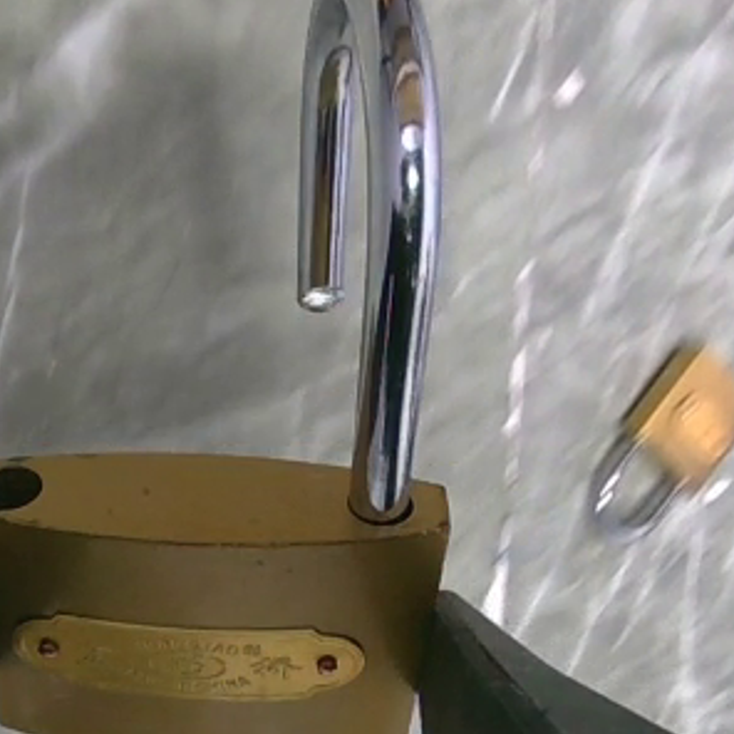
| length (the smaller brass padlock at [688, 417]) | 0.06 meters |
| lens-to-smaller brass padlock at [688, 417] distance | 0.28 meters |
